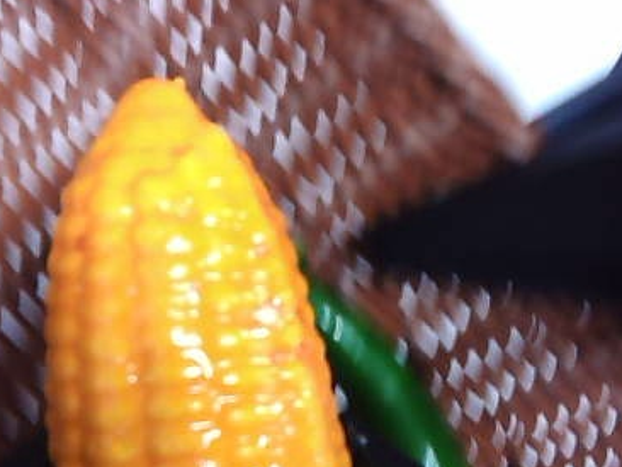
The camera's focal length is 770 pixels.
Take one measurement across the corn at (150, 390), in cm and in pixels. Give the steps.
Real span ≈ 4.0 cm
Endpoints: (47, 396), (330, 381)
Span in the image = sqrt((330 - 47)^2 + (396 - 381)^2) = 283 px
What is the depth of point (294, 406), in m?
0.103
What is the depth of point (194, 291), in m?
0.103
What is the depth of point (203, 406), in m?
0.099
